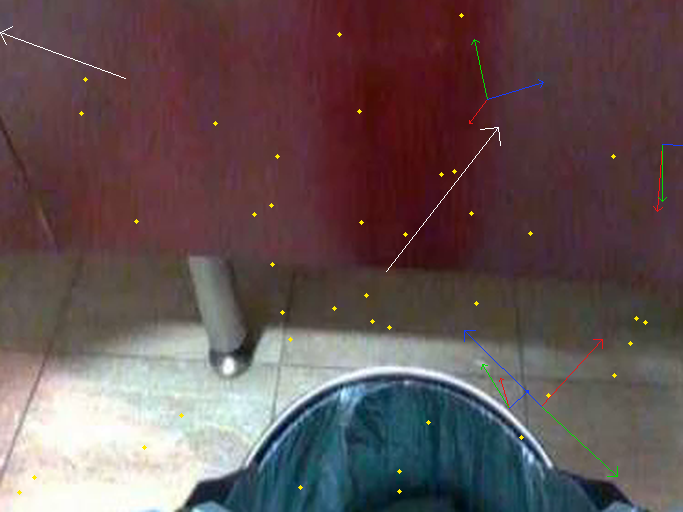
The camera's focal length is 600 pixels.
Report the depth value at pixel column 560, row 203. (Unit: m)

0.50 meters

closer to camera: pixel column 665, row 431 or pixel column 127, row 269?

pixel column 665, row 431

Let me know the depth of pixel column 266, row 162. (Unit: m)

0.50 meters

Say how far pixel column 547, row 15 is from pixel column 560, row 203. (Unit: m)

0.14 meters

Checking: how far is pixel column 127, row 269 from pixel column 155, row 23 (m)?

0.45 meters

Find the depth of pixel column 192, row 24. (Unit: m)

0.43 meters

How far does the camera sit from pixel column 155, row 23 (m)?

0.43 meters

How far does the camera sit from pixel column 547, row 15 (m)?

0.40 meters

